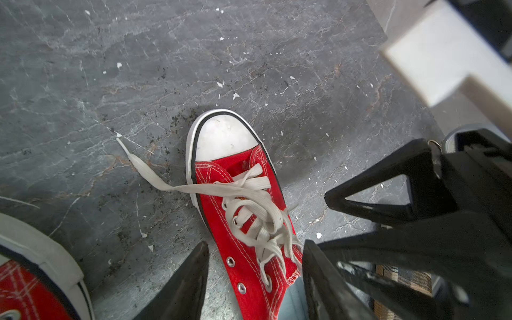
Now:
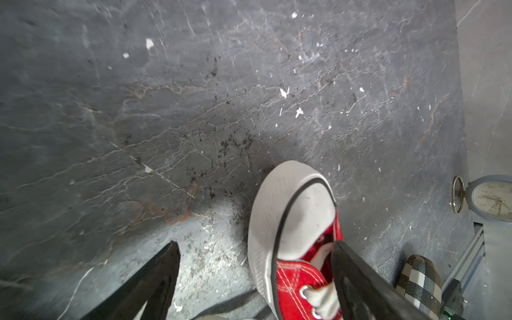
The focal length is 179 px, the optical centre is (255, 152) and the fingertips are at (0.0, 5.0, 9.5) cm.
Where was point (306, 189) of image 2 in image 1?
[216, 116]
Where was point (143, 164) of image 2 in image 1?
[115, 132]
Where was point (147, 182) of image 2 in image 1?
[117, 142]
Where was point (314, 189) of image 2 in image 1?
[225, 117]
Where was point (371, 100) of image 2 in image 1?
[304, 84]
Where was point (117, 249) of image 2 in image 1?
[96, 186]
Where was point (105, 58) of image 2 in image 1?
[92, 74]
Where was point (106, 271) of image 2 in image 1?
[88, 200]
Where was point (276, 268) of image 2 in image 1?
[194, 169]
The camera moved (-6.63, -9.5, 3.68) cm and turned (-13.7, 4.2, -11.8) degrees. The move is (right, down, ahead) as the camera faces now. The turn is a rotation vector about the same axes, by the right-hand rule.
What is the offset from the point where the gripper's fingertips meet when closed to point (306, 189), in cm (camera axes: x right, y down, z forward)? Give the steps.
Match in image 1: (216, 116)
Lens distortion: small
Without the rotation = (216, 116) rotated by (13.7, -4.2, 11.8) degrees = (212, 58)
Disparity in y = 58 - 189 = -131 px
Pixels from centre = 58 - 152 = -94 px
Depth = (focal length * move down - pixels from centre * move ahead) / disparity = (179 * (-9.5) - (-94) * 3.68) / (-131) = (-1700.5 - (-345.92)) / (-131) = -1354.58 / (-131) = 10.3 cm
Right of the camera = (x - centre x) * depth / focal length = (306 - 255) * 10.3 / 179 = 2.9 cm
Down from the camera = (y - centre y) * depth / focal length = (189 - 152) * 10.3 / 179 = 2.1 cm
Offset = (right, down, depth) - fingertips = (2.9, 2.1, 10.3) - (0.0, 5.0, 9.5) = (2.9, -2.9, 0.8) cm
Would closing now pinch that exact spot? no
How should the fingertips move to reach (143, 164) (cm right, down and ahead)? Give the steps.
Match in image 1: (115, 132)
Lens distortion: small
Without the rotation = (115, 132) rotated by (13.7, -4.2, 11.8) degrees = (93, 49)
Disparity in y = 49 - 164 = -115 px
Pixels from centre = 49 - 152 = -103 px
Depth = (focal length * move down - pixels from centre * move ahead) / disparity = (179 * (-9.5) - (-103) * 3.68) / (-115) = (-1700.5 - (-379.04)) / (-115) = -1321.46 / (-115) = 11.5 cm
Right of the camera = (x - centre x) * depth / focal length = (143 - 255) * 11.5 / 179 = -7.2 cm
Down from the camera = (y - centre y) * depth / focal length = (164 - 152) * 11.5 / 179 = 0.8 cm
Offset = (right, down, depth) - fingertips = (-7.2, 0.8, 11.5) - (0.0, 5.0, 9.5) = (-7.2, -4.2, 2.0) cm
Would closing now pinch that exact spot? no
